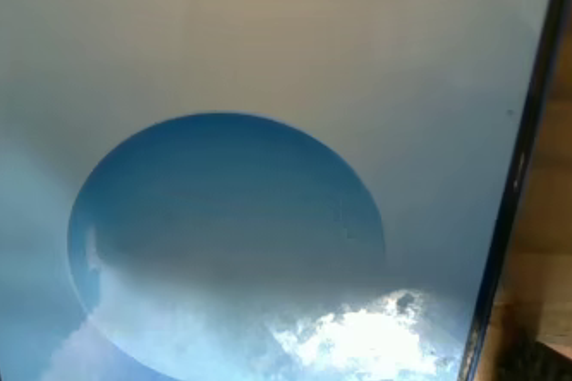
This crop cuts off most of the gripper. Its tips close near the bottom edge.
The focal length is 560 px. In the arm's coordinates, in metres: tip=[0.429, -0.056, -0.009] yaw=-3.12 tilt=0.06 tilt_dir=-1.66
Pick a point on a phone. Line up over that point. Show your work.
Phone: pixel (234, 43)
Spot straight below the gripper: (243, 369)
Gap right in the picture ≈ -0.002 m
Gap up in the picture ≈ 0.057 m
Picture right, in the arm's axes = (cos(yaw), sin(yaw)) = (cos(-3.12), sin(-3.12)) = (-1.000, -0.022)
Picture up, in the arm's axes = (-sin(yaw), cos(yaw)) = (0.022, -1.000)
Move = gap right · picture right + gap up · picture up = -0.002 · (-1.000, -0.022) + 0.057 · (0.022, -1.000) = (0.003, -0.057) m
Target = tip + move = (0.429, -0.056) + (0.003, -0.057) = (0.432, -0.113) m
Length of the move = √(0.003² + (-0.057)²) = 0.057 m
Lined up already (within 0.02 m)? 0.057 ≥ 0.02, so no
